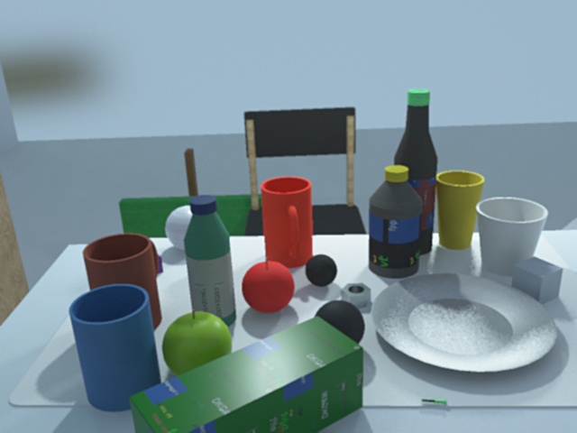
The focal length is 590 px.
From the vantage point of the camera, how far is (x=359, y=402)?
0.55 m

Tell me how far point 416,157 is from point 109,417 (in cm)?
49.6

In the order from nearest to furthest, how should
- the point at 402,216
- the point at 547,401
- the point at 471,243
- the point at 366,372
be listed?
the point at 547,401
the point at 366,372
the point at 402,216
the point at 471,243

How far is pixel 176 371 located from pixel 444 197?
453mm

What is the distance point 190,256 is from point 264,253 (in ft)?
0.75

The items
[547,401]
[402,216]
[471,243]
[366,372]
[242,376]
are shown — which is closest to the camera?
[242,376]

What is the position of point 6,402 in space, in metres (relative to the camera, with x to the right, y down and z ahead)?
(-0.282, 0.187, 0.587)

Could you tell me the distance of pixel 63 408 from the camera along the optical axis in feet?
1.89

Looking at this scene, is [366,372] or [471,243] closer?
[366,372]

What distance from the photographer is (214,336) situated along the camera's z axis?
1.901 ft

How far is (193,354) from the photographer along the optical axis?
0.57 metres

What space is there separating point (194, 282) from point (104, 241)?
0.12 meters

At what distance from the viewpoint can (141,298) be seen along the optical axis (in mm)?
586

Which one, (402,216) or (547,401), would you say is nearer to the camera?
(547,401)

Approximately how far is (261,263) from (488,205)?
1.089 ft

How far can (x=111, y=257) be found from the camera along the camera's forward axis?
27.95 inches

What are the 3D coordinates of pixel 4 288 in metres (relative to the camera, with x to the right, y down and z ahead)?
(-1.017, 0.256, 2.094)

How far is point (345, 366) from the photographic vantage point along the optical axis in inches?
20.63

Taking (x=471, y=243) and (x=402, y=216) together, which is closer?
(x=402, y=216)

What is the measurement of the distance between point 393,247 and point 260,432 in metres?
0.35

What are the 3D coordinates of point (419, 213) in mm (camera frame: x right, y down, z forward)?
(171, -4, 764)

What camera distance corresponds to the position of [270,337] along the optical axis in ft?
1.80

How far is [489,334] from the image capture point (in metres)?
0.65
